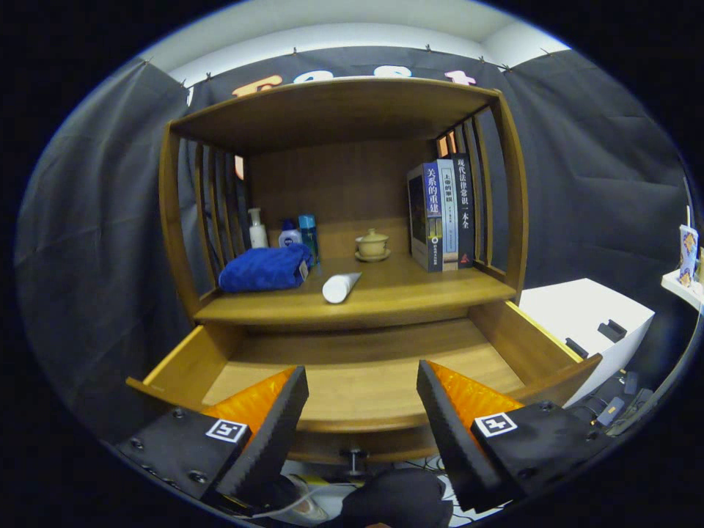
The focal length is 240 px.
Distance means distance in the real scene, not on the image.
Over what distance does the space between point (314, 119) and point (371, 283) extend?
1.395ft

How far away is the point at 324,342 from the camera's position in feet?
1.542

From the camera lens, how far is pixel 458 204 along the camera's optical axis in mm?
447

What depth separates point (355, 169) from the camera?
2.109 feet

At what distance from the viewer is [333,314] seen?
346mm

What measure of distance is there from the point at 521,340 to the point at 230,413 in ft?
1.242

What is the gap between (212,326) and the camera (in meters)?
0.392

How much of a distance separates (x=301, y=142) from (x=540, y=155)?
107.2 cm

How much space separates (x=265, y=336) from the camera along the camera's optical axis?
0.505 metres

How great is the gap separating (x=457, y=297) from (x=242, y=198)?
0.634 metres

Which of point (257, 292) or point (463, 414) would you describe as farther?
point (257, 292)

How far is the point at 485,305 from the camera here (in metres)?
0.406

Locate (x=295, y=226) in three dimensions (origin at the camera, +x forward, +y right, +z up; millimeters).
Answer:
(650, -156, 119)

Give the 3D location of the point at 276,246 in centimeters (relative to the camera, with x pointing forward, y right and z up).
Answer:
(71.0, -23.0, 6.4)

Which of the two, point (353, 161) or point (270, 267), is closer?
point (270, 267)

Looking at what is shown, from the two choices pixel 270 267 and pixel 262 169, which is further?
pixel 262 169

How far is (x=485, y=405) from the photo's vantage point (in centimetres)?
7.9
